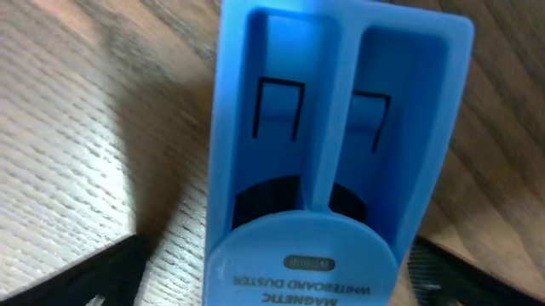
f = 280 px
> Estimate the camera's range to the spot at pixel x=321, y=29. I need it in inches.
From the lens, the spot at pixel x=321, y=29 is about 2.4 inches away.
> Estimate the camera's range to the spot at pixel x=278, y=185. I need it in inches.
From the lens, the spot at pixel x=278, y=185 is about 3.0 inches away.
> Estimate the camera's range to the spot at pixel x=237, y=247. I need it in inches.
From the lens, the spot at pixel x=237, y=247 is about 2.6 inches away.
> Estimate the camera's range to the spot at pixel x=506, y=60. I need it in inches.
From the lens, the spot at pixel x=506, y=60 is about 3.1 inches away.
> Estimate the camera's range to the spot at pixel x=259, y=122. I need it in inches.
From the lens, the spot at pixel x=259, y=122 is about 2.8 inches away.
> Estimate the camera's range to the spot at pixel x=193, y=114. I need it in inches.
From the lens, the spot at pixel x=193, y=114 is about 3.1 inches away.
